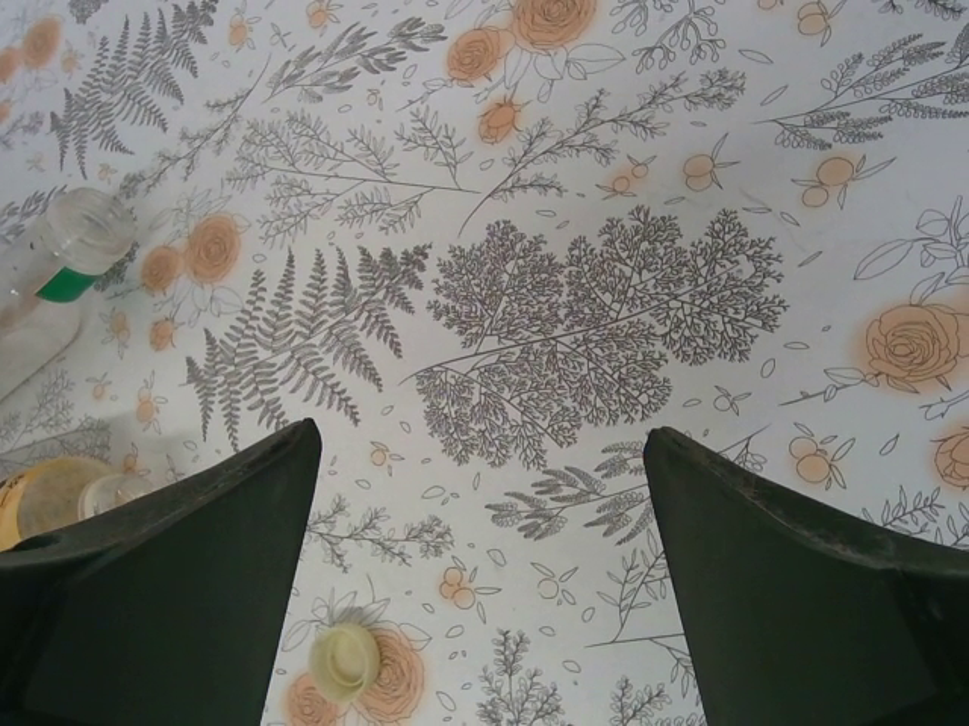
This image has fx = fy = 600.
In a pixel editor, which arrow, left or right, would you hold to drag a marker placed on the bottle seen at (82, 235) over to the yellowish cap seen at (344, 654)?
=> Right.
If you covered the right half of this photo with your hand, would most of the bottle seen at (82, 235) still be visible?
=> Yes.
Suppose a haze effect is added that grows stronger toward the top of the picture; which of the bottle seen at (82, 235) or the yellowish cap seen at (344, 654) looks hazier?
=> The bottle.
